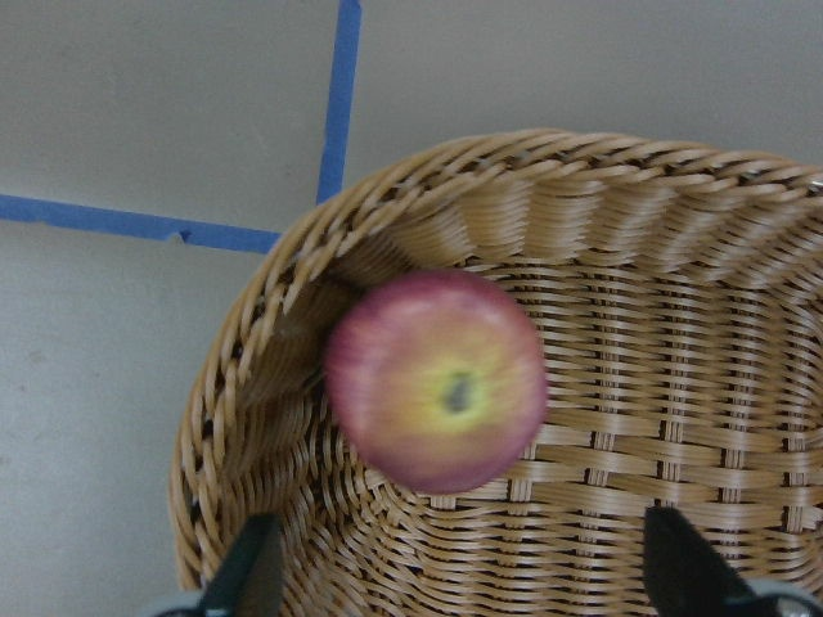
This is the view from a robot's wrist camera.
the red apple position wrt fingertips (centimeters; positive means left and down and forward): (+0.6, -3.8, +3.4)
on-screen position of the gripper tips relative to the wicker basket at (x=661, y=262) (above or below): below
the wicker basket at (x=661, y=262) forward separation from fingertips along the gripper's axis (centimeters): 9.3
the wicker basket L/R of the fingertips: right
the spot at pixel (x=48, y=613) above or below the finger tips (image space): below
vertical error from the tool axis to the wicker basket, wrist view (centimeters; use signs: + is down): -6.8
